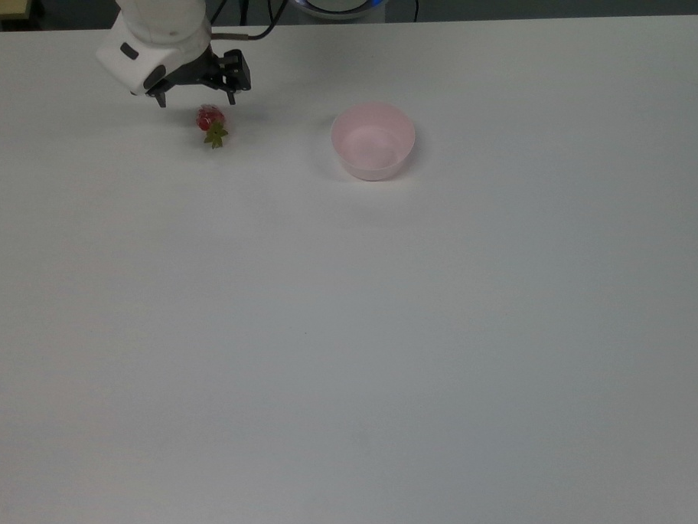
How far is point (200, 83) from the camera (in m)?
0.863
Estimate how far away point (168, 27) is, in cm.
70.4
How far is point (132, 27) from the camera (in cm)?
71.6
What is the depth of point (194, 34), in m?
0.733
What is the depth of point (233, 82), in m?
0.901
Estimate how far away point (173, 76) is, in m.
0.808
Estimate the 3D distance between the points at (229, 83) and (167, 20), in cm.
21.3
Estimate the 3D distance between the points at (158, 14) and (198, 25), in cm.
6.3
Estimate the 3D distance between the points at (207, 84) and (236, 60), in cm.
5.3
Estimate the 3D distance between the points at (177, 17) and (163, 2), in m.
0.034
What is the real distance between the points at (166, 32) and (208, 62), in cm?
11.1
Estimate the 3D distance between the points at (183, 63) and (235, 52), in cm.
9.0
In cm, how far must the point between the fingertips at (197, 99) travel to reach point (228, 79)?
6.7
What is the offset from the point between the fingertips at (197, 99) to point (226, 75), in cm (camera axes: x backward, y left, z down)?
4.0, -4.9, -2.1
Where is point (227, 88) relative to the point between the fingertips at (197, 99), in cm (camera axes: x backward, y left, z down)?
4.4, -5.2, -0.3
